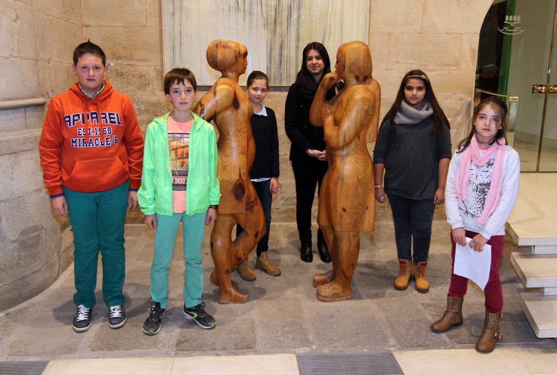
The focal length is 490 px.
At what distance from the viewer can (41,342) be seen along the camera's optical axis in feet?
9.20

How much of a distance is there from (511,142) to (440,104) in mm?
848

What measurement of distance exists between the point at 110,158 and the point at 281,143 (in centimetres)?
255

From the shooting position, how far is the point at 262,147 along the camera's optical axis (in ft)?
11.7

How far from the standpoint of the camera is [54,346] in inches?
109

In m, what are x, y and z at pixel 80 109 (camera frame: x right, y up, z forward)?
(-1.13, 0.45, 2.77)

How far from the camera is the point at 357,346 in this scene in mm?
2807

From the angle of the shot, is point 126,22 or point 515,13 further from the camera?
point 515,13

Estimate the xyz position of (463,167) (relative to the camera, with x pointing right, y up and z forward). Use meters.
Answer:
(1.06, 0.11, 2.78)

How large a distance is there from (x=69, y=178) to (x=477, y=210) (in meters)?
2.33

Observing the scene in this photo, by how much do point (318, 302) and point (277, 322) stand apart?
0.40m

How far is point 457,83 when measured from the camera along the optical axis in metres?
5.12

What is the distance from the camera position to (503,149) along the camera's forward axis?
2.67 m

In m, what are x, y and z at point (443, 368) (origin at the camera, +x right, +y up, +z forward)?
(0.88, -0.97, 2.61)

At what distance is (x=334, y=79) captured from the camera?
3.17 metres

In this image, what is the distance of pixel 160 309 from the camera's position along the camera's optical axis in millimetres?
2979

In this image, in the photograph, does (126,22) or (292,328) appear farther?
(126,22)

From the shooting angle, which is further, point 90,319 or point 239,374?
point 90,319

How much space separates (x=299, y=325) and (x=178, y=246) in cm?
181

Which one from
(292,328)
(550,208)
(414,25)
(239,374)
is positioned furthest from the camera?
(414,25)

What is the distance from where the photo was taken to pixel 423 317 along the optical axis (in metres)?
3.16

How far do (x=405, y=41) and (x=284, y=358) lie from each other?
11.8 feet

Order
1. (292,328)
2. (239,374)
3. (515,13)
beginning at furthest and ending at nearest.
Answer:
(515,13) > (292,328) > (239,374)
